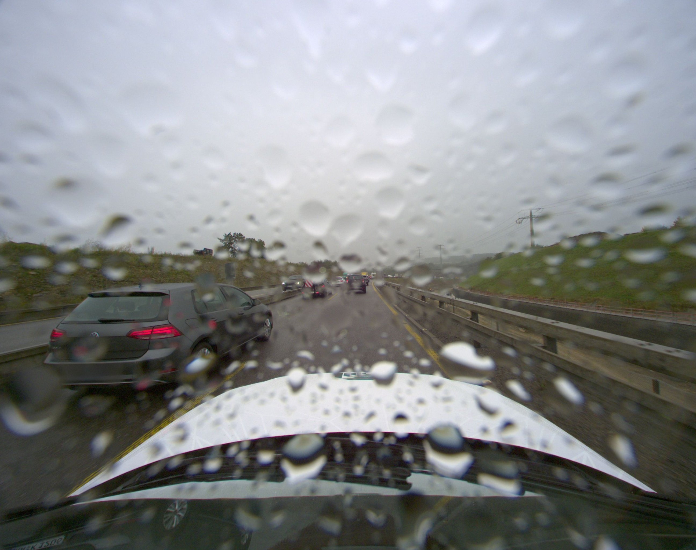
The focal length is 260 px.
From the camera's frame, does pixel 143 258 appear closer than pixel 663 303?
Yes

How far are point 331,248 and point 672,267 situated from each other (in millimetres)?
63450

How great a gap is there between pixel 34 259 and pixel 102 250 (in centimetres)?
733

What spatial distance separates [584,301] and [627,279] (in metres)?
7.92

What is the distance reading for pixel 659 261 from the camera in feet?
161

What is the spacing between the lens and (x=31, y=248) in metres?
20.2

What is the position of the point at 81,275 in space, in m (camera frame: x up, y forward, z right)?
(-0.14, 20.18, -21.02)

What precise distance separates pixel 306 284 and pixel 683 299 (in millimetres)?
55073

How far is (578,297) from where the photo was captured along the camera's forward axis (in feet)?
185

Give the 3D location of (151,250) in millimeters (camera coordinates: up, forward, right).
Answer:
(2897, 34127, -26464)

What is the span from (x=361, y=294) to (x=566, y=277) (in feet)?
247

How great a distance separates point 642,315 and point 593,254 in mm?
48562

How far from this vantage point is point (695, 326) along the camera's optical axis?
32.1 meters

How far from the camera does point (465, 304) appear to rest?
17.0 feet

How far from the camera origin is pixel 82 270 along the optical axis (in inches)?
828

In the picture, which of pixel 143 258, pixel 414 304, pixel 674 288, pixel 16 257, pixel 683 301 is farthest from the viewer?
pixel 674 288

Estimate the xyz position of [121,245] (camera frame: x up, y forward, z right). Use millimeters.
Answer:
(3004, 27864, -24774)

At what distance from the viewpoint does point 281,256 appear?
1674cm

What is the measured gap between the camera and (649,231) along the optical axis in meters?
65.5

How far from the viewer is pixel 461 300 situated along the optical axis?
5690 millimetres

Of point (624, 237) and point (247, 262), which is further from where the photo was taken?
point (624, 237)

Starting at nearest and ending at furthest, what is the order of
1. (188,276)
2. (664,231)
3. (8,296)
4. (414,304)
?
(414,304) → (8,296) → (188,276) → (664,231)

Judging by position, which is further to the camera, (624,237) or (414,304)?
(624,237)
